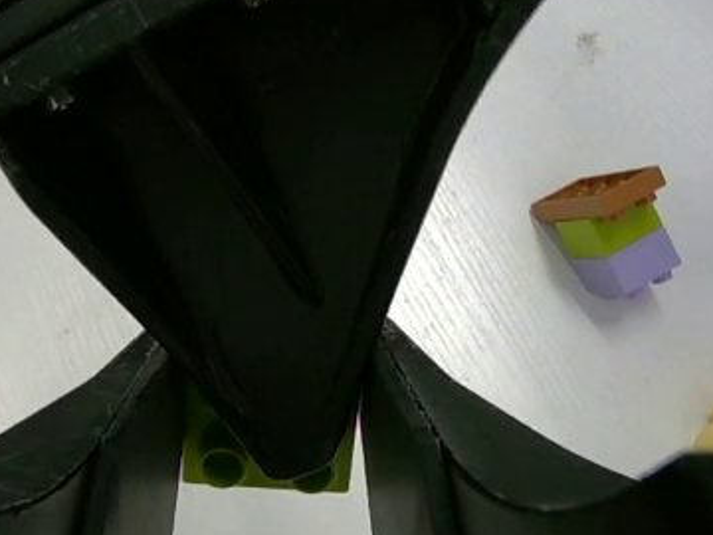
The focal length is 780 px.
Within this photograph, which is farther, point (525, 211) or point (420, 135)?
point (525, 211)

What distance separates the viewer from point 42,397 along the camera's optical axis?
1.169 feet

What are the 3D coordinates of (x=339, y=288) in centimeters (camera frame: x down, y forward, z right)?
(0.3, 11.3, -0.3)

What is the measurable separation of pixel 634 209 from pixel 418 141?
0.28 metres

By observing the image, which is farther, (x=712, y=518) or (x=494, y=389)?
(x=494, y=389)

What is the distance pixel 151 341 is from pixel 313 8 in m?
0.06

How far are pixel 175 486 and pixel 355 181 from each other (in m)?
0.06

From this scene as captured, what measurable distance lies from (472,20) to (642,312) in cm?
32.0

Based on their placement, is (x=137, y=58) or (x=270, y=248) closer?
(x=137, y=58)

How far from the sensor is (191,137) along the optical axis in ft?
0.31

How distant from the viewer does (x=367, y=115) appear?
10.2cm

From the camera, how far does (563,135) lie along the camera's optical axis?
0.42m

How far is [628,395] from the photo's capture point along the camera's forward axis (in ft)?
1.22

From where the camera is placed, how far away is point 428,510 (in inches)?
2.89

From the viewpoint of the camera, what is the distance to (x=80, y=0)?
8.2cm

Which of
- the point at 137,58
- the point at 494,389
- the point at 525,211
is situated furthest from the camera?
the point at 525,211

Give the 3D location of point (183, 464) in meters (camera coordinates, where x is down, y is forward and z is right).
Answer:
(0.034, 0.136, -0.030)

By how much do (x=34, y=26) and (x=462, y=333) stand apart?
0.31m

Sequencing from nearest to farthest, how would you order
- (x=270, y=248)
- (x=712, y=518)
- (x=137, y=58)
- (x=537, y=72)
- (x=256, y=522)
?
(x=712, y=518) < (x=137, y=58) < (x=270, y=248) < (x=256, y=522) < (x=537, y=72)

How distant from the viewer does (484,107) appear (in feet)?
1.38

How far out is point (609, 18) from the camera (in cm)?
44.2

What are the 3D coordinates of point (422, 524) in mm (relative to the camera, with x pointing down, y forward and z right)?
(24, 76, 6)

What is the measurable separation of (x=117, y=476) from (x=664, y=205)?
373 millimetres
